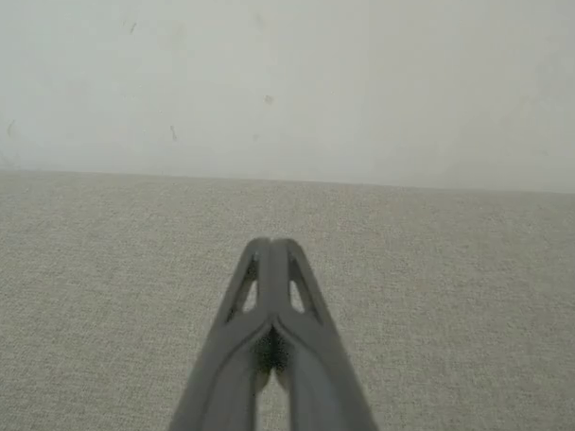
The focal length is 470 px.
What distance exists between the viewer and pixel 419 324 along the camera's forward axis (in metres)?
0.284

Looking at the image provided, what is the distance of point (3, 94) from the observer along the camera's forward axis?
1.930ft

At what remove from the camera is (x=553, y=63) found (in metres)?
0.488

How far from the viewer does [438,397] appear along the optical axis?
0.797 feet

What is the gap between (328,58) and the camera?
51.2cm

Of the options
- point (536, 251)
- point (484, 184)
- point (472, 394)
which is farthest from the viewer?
point (484, 184)

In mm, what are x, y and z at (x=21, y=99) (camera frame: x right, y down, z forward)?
(-348, -151, 590)

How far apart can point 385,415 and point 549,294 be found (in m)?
0.156

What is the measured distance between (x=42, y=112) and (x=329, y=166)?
381 millimetres

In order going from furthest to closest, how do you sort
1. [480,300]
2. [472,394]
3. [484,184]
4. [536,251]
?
[484,184]
[536,251]
[480,300]
[472,394]

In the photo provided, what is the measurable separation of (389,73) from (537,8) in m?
0.156

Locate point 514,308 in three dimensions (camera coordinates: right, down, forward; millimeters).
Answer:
(142, 59, 301)

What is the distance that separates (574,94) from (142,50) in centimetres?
48.5

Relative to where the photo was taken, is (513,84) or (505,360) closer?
(505,360)

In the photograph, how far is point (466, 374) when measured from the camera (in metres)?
0.255

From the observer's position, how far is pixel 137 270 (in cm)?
32.0

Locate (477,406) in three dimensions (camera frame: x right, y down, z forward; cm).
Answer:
(9.4, 9.5, 23.9)

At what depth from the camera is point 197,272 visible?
31.9 centimetres

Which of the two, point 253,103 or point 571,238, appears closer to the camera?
point 571,238

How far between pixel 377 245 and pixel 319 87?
247 mm

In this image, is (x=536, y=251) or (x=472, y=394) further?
(x=536, y=251)

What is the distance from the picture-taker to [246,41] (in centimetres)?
51.2

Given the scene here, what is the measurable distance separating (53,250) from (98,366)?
4.94 inches
